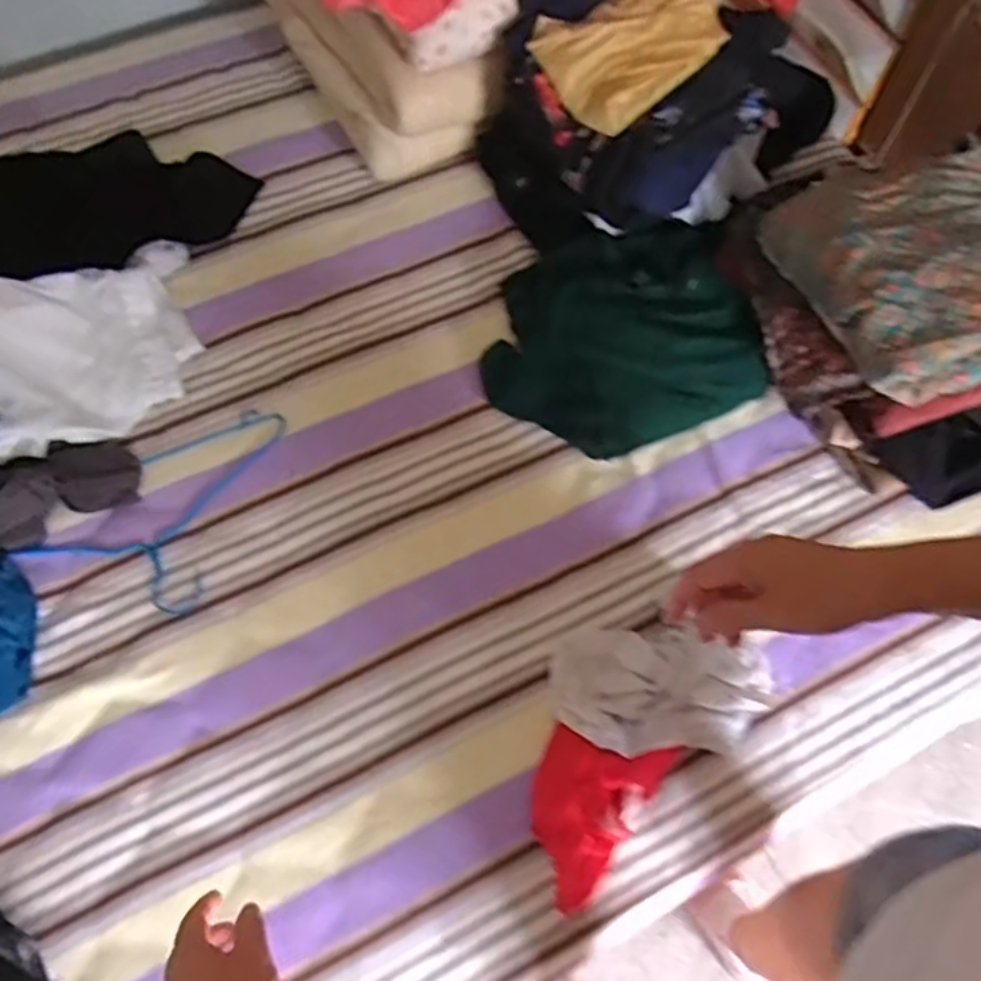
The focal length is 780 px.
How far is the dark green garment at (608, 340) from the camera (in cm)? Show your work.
Edges: (485, 396), (741, 295)
Physical size ≈ 36.4 cm
Apparent size = √((741 − 485)² + (396 − 295)²) = 275 px
Distance from the camera = focal length × physical size / apparent size = 780 × 36.4 / 275 = 103.2 cm
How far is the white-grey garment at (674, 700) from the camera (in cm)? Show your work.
Edges: (550, 694), (772, 688)
Physical size ≈ 24.7 cm
Apparent size = √((772 − 550)² + (694 − 688)²) = 222 px
Distance from the camera = focal length × physical size / apparent size = 780 × 24.7 / 222 = 86.8 cm
